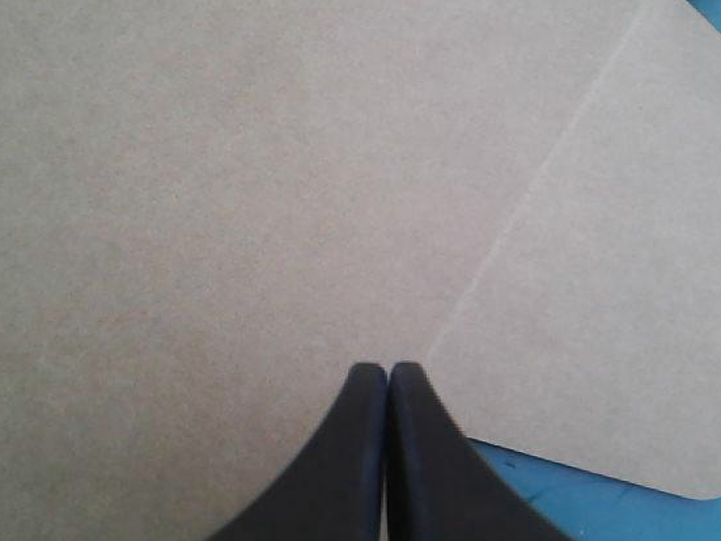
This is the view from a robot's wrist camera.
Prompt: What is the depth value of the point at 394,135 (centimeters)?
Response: 22.5 cm

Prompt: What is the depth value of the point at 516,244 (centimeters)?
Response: 21.4 cm

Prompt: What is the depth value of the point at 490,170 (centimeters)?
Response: 22.1 cm

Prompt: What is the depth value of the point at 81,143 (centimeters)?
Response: 23.0 cm

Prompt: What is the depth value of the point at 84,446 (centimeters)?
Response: 20.5 cm

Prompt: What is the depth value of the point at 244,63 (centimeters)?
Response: 23.5 cm

